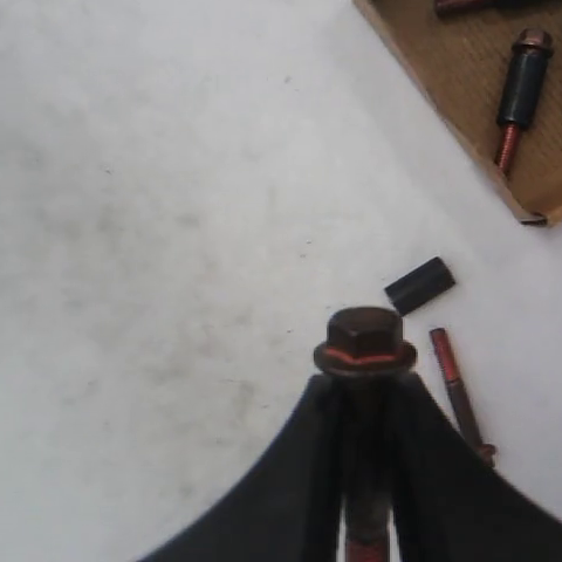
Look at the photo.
depth check: the bolt vs the sleeve, which is farther
Answer:
The sleeve, by depth.
Determine the physical width of the sleeve.
Answer:
Approximately 1.7cm.
